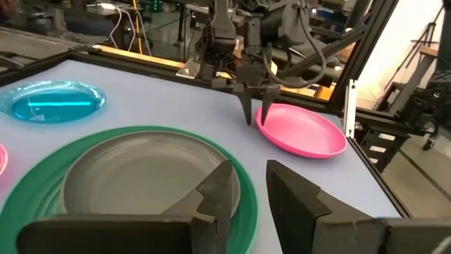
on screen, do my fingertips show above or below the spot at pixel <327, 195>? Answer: Above
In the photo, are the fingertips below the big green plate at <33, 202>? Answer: No
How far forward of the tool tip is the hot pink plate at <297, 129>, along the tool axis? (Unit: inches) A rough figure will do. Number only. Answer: 15
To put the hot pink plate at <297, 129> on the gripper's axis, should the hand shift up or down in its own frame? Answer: down
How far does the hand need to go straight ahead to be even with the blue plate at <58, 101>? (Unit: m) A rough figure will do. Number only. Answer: 0.31
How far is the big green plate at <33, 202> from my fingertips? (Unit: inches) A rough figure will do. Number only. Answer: 9
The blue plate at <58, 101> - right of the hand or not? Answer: No
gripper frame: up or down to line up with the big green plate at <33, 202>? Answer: down
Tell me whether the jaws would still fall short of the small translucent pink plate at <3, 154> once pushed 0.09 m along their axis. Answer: Yes
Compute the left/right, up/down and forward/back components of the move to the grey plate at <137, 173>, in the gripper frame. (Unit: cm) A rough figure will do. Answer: 12 left, then 9 down, then 15 forward
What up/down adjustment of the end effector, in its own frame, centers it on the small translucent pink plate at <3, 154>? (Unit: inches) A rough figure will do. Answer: 3 down
